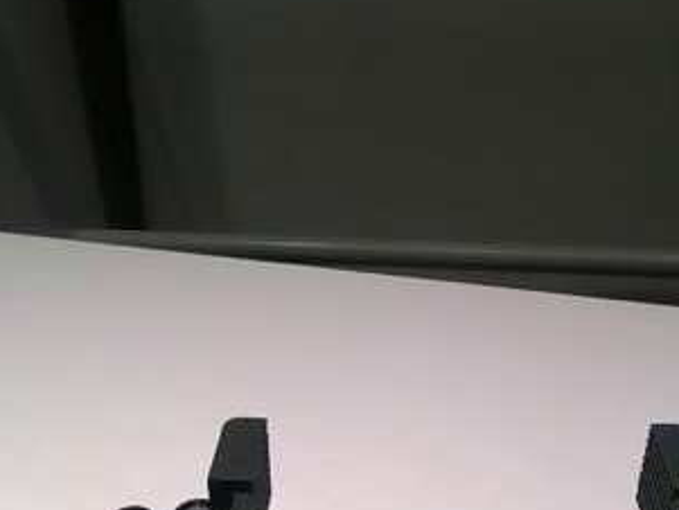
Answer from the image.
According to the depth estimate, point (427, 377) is 0.388 meters from the camera.
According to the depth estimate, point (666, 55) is 0.856 meters from the camera.
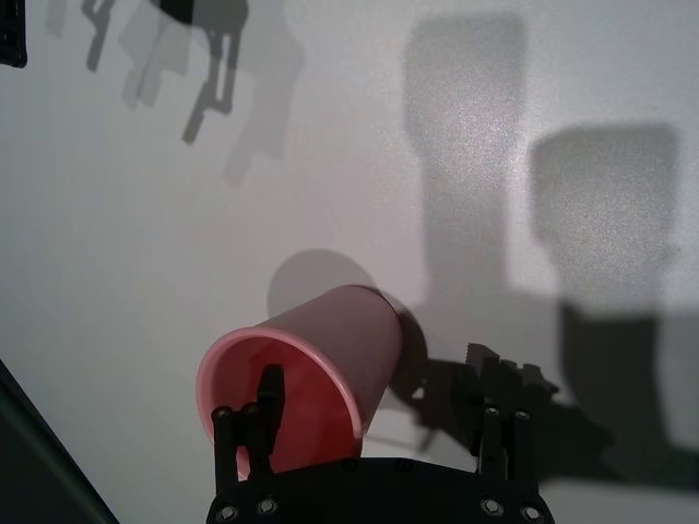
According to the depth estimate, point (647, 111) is 0.158 meters from the camera.
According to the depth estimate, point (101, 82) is 0.257 meters from the camera.
